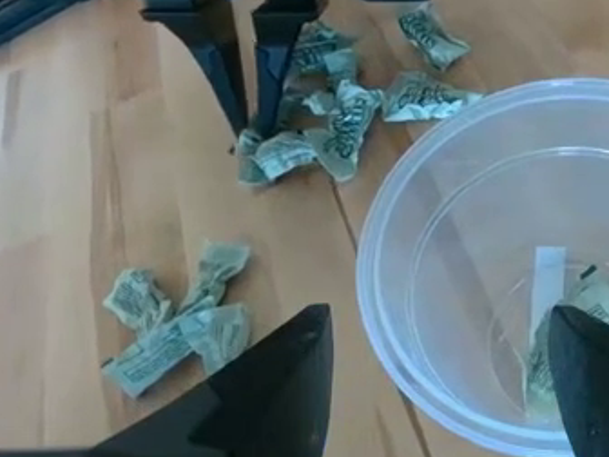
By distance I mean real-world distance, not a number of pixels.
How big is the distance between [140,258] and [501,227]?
208 millimetres

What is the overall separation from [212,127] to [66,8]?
23.6 cm

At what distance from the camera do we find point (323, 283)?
269 millimetres

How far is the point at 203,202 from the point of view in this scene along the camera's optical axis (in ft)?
1.080

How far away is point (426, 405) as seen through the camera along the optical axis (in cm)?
13.9

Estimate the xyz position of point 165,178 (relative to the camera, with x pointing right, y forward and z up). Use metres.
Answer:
(-0.078, 0.352, 0.029)

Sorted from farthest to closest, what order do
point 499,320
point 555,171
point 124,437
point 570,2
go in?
point 570,2 > point 499,320 > point 555,171 > point 124,437

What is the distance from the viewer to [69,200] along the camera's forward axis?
381 millimetres

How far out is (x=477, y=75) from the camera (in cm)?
28.8

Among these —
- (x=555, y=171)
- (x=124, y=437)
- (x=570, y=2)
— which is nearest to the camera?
(x=124, y=437)

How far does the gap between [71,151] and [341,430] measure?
0.271 m

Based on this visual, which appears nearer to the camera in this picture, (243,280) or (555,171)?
(555,171)

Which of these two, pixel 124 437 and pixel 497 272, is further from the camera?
pixel 497 272

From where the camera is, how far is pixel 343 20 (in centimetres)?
35.2

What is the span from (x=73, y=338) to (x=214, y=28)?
0.569 feet

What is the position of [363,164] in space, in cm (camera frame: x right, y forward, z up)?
(3.0, 29.3, 3.2)

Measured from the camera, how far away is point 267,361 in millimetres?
82

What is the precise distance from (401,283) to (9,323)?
266 mm

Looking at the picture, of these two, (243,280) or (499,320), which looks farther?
(243,280)

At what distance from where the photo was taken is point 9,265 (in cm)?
37.5

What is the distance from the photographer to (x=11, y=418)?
31.5 cm

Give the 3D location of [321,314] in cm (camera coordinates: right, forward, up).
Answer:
(0.3, 10.2, -1.5)

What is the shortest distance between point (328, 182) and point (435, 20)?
109 mm
